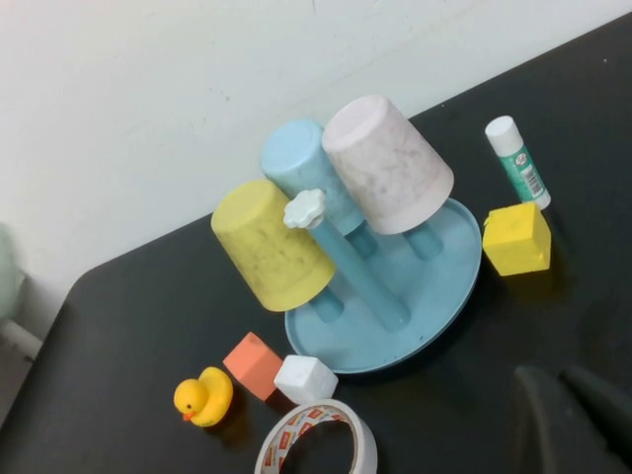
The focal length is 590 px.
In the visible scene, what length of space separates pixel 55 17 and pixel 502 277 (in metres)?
0.51

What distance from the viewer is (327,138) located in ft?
1.17

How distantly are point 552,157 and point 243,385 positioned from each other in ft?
0.93

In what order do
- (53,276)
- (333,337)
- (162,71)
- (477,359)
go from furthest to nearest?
1. (53,276)
2. (162,71)
3. (333,337)
4. (477,359)

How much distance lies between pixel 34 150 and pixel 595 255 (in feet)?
2.13

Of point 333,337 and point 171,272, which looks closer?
point 333,337

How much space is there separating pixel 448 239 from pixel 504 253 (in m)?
0.05

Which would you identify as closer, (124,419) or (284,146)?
(284,146)

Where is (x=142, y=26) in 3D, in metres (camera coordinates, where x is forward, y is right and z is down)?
(0.590, -0.162, -0.214)

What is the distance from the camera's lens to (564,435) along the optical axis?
0.09 m

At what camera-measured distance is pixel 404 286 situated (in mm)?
393

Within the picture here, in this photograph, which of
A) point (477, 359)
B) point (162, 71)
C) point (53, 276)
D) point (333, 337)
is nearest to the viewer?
point (477, 359)

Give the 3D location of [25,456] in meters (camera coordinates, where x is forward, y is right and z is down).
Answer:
(0.609, -0.286, 0.216)

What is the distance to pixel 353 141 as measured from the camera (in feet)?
1.12

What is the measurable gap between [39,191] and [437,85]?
1.754 feet

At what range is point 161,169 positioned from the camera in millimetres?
721

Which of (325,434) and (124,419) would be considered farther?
(124,419)

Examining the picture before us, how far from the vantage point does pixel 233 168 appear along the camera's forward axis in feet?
2.29

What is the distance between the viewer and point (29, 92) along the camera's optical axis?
67.4cm

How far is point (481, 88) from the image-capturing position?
49.4cm

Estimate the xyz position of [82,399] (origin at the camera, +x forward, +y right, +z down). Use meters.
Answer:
(0.619, -0.232, 0.160)

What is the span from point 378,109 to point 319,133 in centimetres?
4.2

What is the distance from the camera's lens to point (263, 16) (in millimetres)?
556
